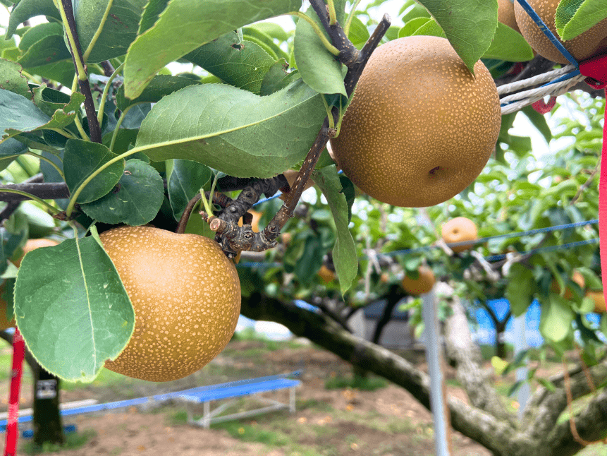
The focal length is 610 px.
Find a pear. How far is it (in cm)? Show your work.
Location: (418, 123)
Endpoints: (374, 197), (457, 56)
Size in the image = √((457 - 374)² + (197 - 56)²) = 164 px
Physical size ≈ 10.9 cm
Distance from the camera = focal length × physical size / size in the image = 610 × 10.9 / 164 = 40.5 cm
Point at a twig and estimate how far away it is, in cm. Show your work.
Location: (326, 130)
Endpoints: (273, 240), (385, 13)
Size in the image = √((385 - 273)² + (240 - 13)²) = 253 px
Physical size ≈ 14.4 cm
Distance from the camera = focal length × physical size / size in the image = 610 × 14.4 / 253 = 34.7 cm
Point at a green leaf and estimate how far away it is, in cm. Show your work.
Location: (233, 128)
Endpoints: (139, 131), (319, 126)
Size in the image = √((319 - 139)² + (131 - 126)²) = 180 px
Physical size ≈ 10.7 cm
Distance from the camera = focal length × physical size / size in the image = 610 × 10.7 / 180 = 36.3 cm
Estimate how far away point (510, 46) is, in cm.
48.1
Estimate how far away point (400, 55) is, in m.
0.404
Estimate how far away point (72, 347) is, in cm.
32.8
